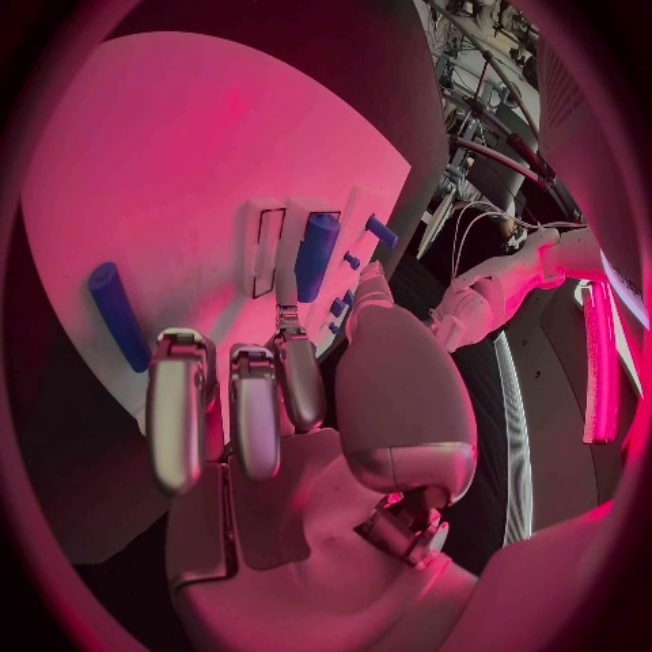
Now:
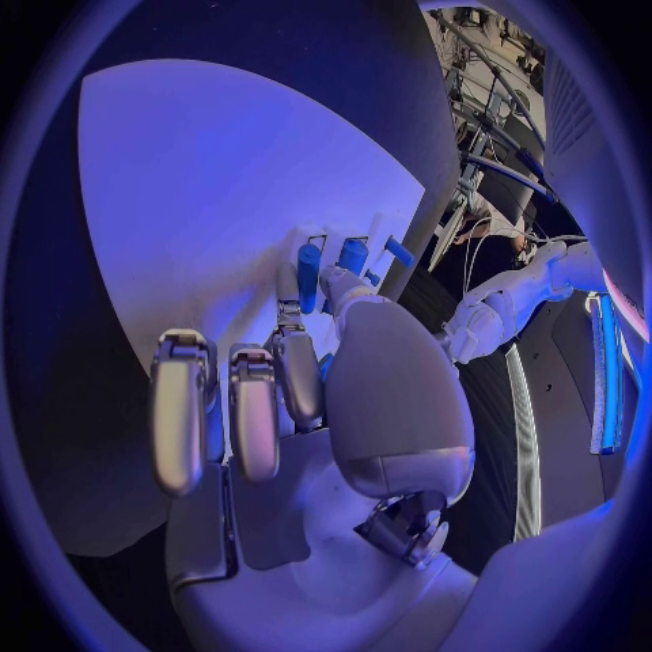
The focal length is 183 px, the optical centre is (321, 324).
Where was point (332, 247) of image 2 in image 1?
[295, 223]
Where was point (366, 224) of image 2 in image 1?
[340, 199]
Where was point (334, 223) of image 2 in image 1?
[300, 196]
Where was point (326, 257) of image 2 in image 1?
[290, 235]
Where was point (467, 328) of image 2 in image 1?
[454, 315]
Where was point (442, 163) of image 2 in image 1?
[429, 142]
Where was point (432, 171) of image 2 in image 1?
[419, 149]
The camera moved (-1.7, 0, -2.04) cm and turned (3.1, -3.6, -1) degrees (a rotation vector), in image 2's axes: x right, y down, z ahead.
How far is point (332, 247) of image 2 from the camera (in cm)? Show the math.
Match in image 1: (295, 223)
Lens distortion: too large to triangulate
Depth: about 13.6 cm
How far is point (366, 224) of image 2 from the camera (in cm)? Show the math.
Match in image 1: (340, 199)
Lens distortion: too large to triangulate
Depth: about 18.3 cm
